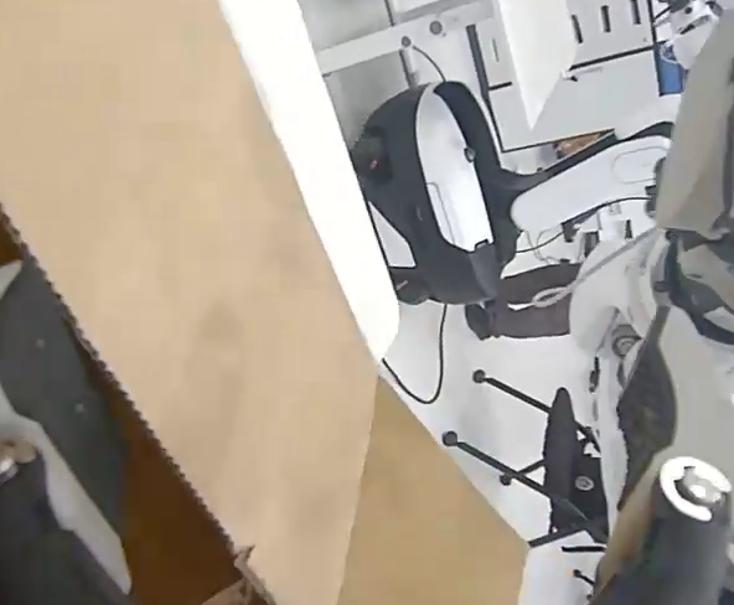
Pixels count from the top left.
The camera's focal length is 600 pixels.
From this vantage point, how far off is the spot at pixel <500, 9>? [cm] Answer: Its depth is about 125 centimeters.
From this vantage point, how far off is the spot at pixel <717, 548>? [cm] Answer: Its depth is about 8 centimeters.
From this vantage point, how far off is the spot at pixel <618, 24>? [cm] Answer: Its depth is about 265 centimeters.
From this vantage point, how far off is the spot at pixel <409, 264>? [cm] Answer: Its depth is about 192 centimeters.
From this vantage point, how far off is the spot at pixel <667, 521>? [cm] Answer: Its depth is about 8 centimeters.
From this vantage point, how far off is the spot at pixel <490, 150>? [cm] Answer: Its depth is about 191 centimeters.
